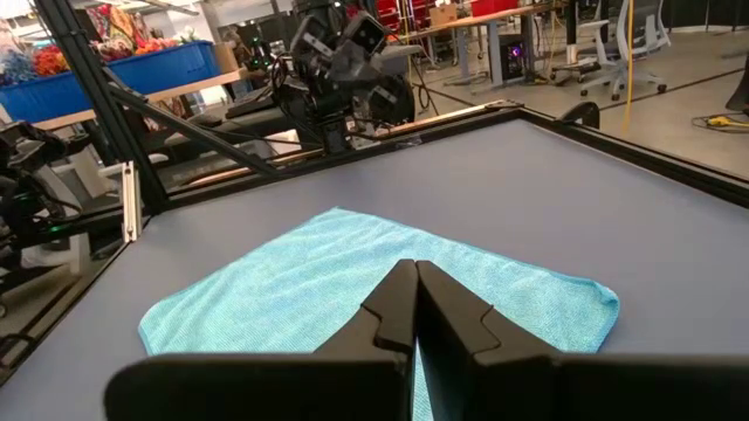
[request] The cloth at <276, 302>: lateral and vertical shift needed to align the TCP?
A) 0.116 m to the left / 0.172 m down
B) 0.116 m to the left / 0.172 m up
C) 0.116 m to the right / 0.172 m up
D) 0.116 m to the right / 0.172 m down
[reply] A)
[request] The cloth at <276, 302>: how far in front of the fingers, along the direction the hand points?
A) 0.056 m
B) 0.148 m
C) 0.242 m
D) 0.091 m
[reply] C)
